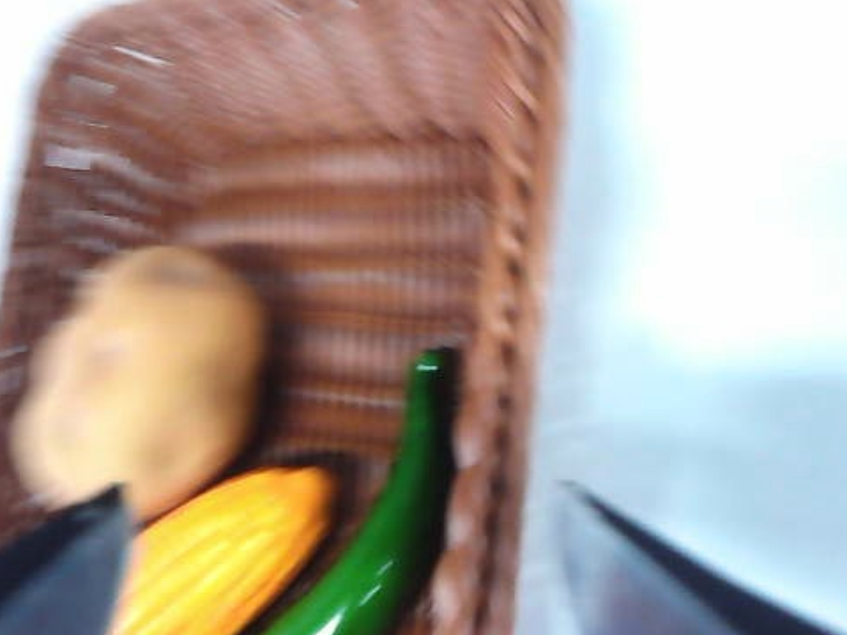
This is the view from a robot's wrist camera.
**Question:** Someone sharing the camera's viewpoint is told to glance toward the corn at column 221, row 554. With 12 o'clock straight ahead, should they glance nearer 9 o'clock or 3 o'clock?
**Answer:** 9 o'clock

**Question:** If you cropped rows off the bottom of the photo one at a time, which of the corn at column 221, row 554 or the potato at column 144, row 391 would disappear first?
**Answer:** the corn

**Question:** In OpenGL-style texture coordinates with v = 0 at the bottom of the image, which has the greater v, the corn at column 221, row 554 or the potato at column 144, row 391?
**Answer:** the potato

